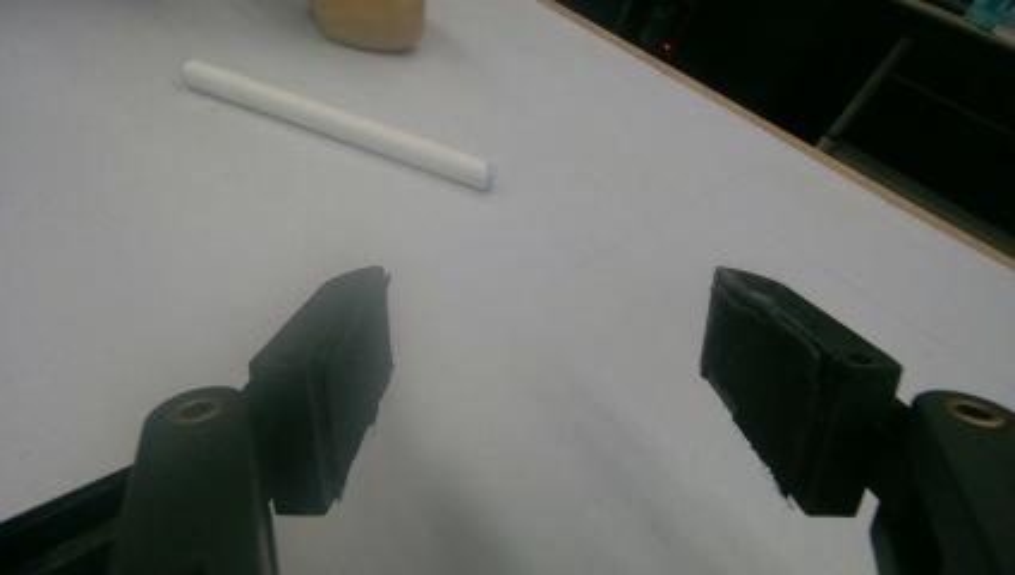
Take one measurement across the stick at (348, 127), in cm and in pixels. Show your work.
Real size: about 14.4 cm
Endpoints: (183, 70), (491, 178)
Apparent size = sqrt((491 - 183)^2 + (178 - 70)^2) = 326 px
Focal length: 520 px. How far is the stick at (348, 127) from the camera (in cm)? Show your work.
Distance from the camera = focal length * real size / apparent size = 520 * 14.4 / 326 = 23.0 cm
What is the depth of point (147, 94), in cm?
22.1
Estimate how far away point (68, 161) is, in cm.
18.0
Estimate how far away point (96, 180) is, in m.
0.18
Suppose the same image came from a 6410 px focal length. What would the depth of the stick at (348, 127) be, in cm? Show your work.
Distance from the camera = focal length * real size / apparent size = 6410 * 14.4 / 326 = 283.1 cm
